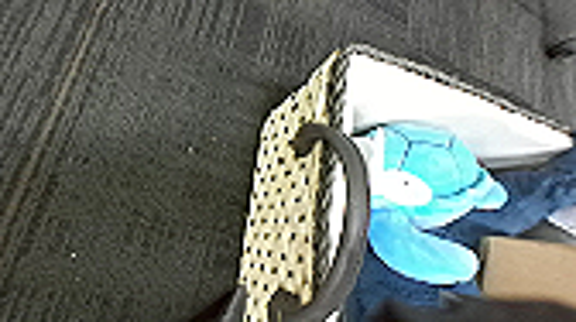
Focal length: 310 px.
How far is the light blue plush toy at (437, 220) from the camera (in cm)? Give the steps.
Actual span ≈ 15.4 cm
Opposite edges: (427, 124), (444, 284)
Apparent span = √((444 - 427)² + (284 - 124)²) = 161 px
Distance from the camera = focal length × actual span / apparent span = 310 × 15.4 / 161 = 29.7 cm
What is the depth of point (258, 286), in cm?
27.8
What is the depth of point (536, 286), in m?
0.256
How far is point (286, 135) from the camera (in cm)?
29.5
